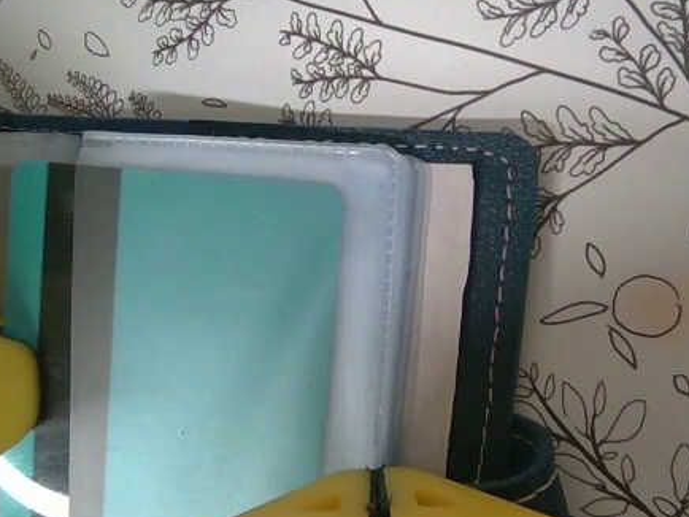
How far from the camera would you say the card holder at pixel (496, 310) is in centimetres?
9 centimeters
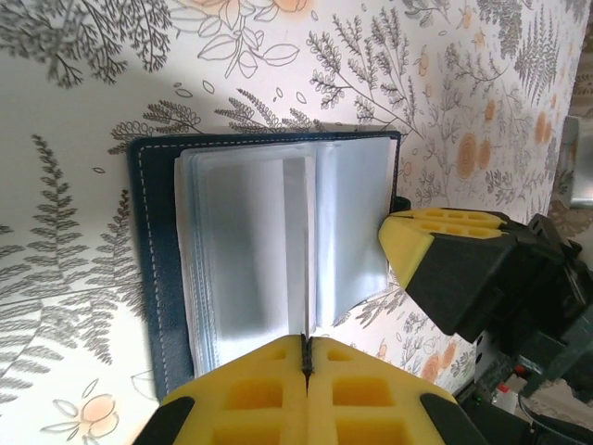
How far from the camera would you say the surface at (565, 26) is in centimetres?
44 centimeters
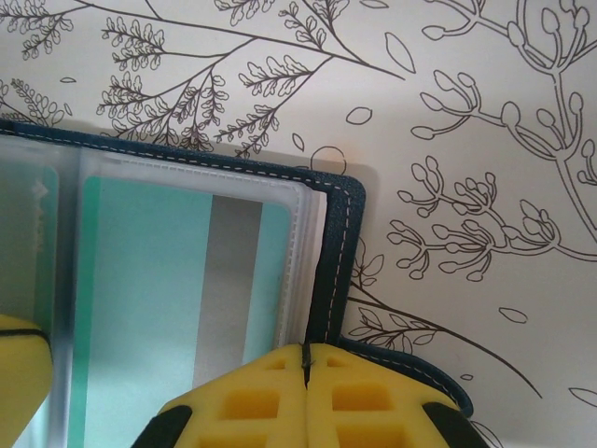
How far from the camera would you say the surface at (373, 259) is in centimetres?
9 centimeters
